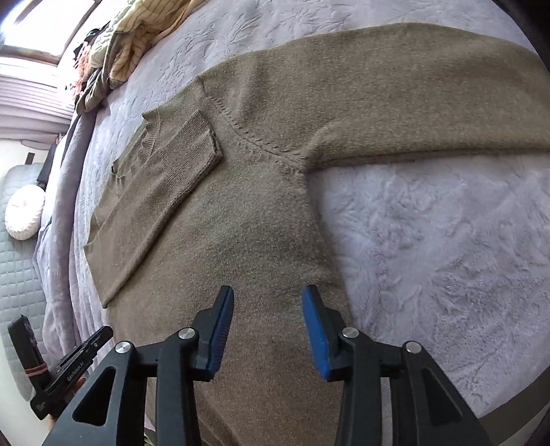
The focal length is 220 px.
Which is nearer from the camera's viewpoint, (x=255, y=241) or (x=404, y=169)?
(x=404, y=169)

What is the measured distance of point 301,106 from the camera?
0.495 ft

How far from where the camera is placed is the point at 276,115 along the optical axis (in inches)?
6.34

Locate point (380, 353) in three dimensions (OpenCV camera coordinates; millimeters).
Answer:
(41, 49, 66)

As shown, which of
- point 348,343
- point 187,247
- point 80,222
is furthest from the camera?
point 80,222

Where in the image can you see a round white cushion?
[22,210]

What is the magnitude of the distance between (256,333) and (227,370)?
0.052 m

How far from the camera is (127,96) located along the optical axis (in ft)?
1.001

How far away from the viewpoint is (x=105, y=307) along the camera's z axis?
298 mm

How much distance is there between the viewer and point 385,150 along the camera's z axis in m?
0.116

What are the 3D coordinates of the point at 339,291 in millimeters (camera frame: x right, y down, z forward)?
(39, 41, 124)

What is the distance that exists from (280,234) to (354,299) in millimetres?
63

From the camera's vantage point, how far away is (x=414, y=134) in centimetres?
10.6

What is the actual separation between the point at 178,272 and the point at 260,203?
0.356 feet

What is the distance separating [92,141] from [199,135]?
1.658 ft

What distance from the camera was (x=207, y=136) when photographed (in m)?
0.193

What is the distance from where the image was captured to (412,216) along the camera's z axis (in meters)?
0.110

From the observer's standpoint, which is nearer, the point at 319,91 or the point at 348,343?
the point at 348,343
